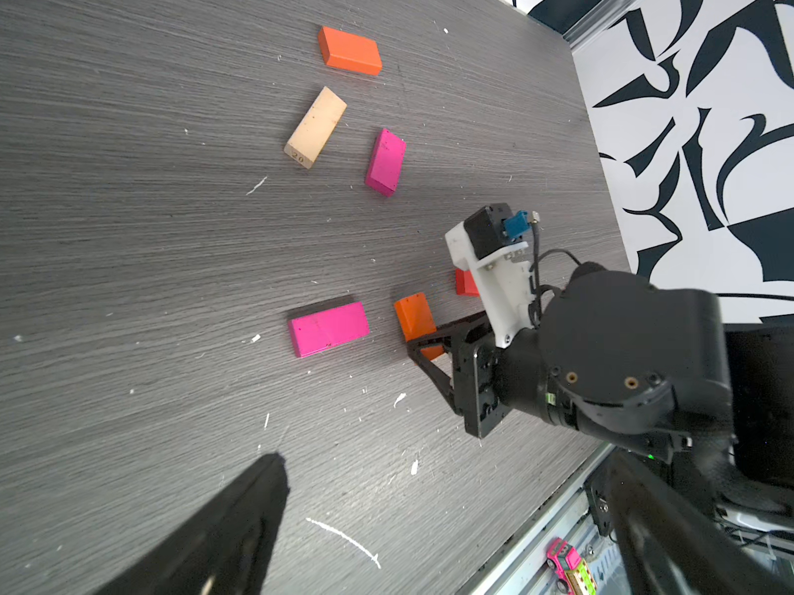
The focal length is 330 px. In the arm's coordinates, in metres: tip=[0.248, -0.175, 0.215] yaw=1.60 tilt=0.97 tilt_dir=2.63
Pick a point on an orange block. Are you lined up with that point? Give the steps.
Orange block: at (351, 52)
Going straight down, the gripper lands at: (276, 430)
Gap right in the picture ~ 0.018 m
Gap up in the picture ~ 0.336 m
Picture right, in the arm's axes = (cos(yaw), sin(yaw)) = (cos(1.60), sin(1.60)) = (-0.029, 1.000)
Picture up, in the arm's axes = (-sin(yaw), cos(yaw)) = (-1.000, -0.029)
Move = gap right * picture right + gap up * picture up = 0.018 * (-0.029, 1.000) + 0.336 * (-1.000, -0.029) = (-0.337, 0.008) m
Goal = tip + move = (0.248, -0.175) + (-0.337, 0.008) = (-0.089, -0.167) m
Distance to move = sqrt((-0.337)**2 + 0.008**2) = 0.337 m
Lined up (within 0.02 m)? 0.337 >= 0.02, so no
